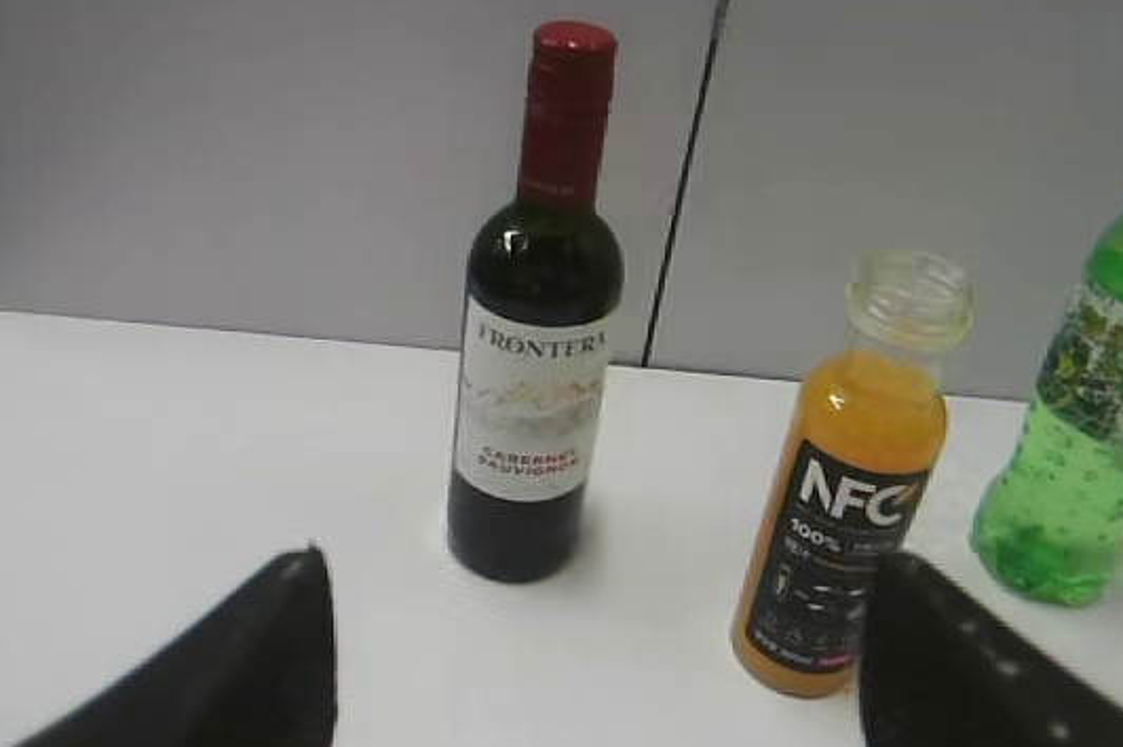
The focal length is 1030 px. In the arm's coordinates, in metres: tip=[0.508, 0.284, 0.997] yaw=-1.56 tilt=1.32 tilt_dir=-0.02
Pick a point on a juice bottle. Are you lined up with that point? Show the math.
Juice bottle: pixel (866, 427)
Where the gripper would land, going straight down: below the image
Offset right in the image ~ 0.107 m
Offset up in the image ~ 0.196 m
Image right, in the arm's axes = (cos(yaw), sin(yaw)) = (cos(-1.56), sin(-1.56)) = (0.011, -1.000)
Image up, in the arm's axes = (-sin(yaw), cos(yaw)) = (1.000, 0.011)
Move = offset right * image right + offset up * image up = 0.107 * (0.011, -1.000) + 0.196 * (1.000, 0.011) = (0.197, -0.105) m
Target = tip + move = (0.508, 0.284) + (0.197, -0.105) = (0.705, 0.179) m
Length of the move = sqrt(0.197**2 + (-0.105)**2) = 0.223 m
Lined up (within 0.02 m)? 0.223 >= 0.02, so no
